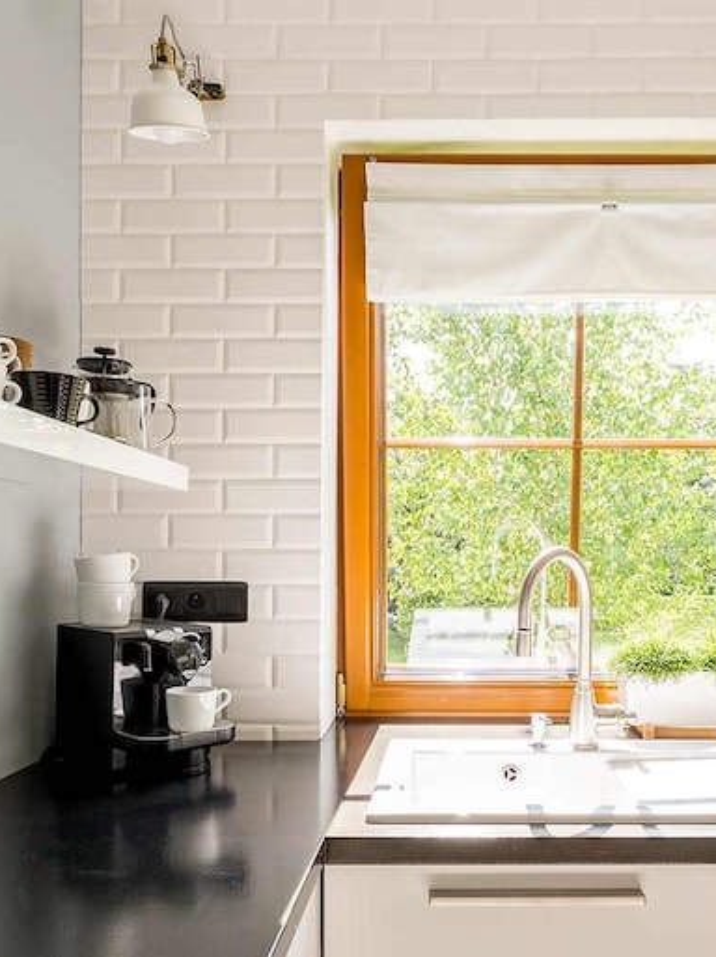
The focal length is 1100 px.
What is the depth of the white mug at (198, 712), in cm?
193.4
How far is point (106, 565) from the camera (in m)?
2.006
